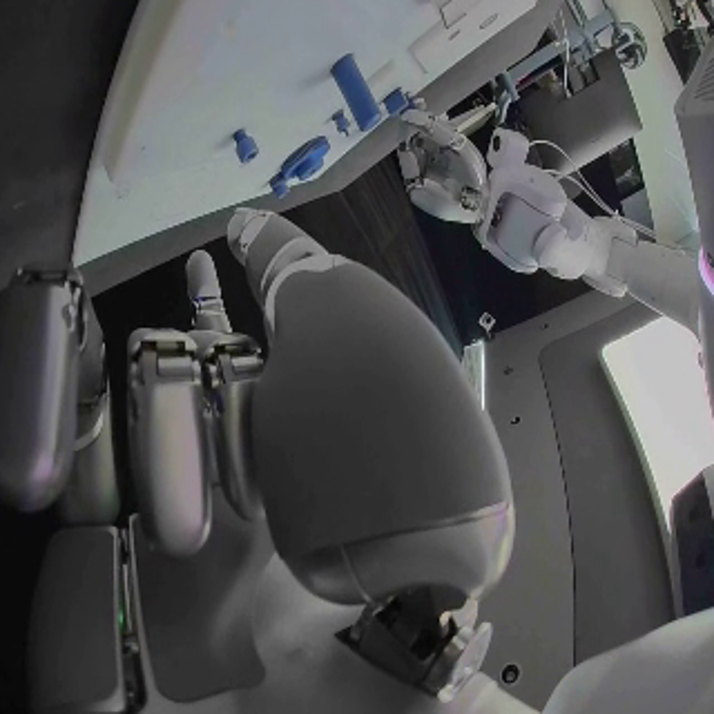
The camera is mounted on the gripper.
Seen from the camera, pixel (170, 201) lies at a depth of 18 centimeters.
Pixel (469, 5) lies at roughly 14 centimeters from the camera.
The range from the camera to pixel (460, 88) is 48 centimeters.
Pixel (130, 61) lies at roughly 6 centimeters from the camera.
